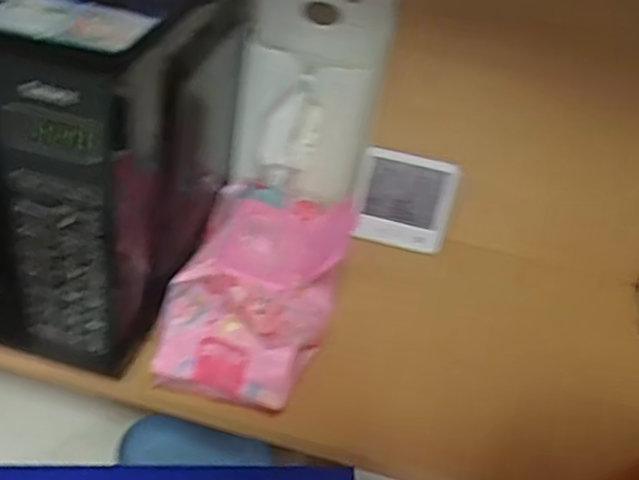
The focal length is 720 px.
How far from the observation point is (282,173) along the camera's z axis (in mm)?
676

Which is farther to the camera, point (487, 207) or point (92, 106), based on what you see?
point (487, 207)

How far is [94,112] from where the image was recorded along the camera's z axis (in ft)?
1.373

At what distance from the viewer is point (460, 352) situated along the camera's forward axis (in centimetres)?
85.9

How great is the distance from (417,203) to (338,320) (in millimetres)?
165

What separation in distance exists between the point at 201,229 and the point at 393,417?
363 millimetres

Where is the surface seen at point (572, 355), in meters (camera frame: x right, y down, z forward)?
(0.290, 0.135, 0.847)

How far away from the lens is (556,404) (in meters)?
0.863

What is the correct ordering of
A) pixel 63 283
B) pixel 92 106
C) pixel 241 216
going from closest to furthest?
pixel 92 106
pixel 63 283
pixel 241 216

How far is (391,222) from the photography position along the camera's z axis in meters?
0.791

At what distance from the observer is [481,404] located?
87.2cm

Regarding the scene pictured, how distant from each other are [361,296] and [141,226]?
0.316m

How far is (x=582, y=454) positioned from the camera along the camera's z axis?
33.92 inches

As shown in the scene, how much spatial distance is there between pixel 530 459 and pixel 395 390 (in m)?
0.182

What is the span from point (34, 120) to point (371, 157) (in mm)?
403

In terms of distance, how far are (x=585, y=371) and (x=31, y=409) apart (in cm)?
61.8

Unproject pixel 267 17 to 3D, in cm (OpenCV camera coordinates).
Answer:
(-5.3, -21.7, 72.0)

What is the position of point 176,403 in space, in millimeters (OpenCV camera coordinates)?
(-114, 131, 557)

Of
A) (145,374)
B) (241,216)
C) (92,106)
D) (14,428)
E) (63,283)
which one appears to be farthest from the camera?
(14,428)

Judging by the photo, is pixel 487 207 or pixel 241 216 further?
pixel 487 207

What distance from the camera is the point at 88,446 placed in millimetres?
707

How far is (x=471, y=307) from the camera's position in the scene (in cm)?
84.3

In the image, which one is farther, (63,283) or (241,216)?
(241,216)
